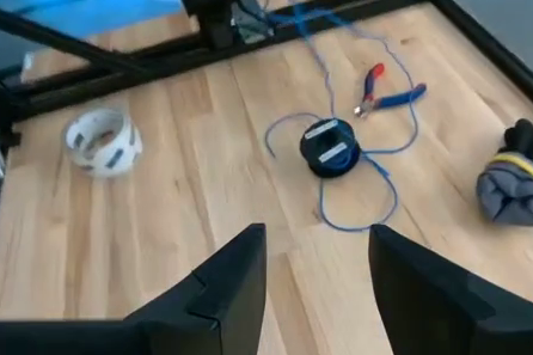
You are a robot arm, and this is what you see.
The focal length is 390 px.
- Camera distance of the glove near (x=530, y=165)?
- Approx. 40.2 centimeters
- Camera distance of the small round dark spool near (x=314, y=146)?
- Approx. 45.5 centimeters
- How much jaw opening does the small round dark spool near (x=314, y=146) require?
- Approx. 6.3 centimeters
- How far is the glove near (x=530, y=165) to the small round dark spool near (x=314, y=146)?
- Approx. 22.9 centimeters
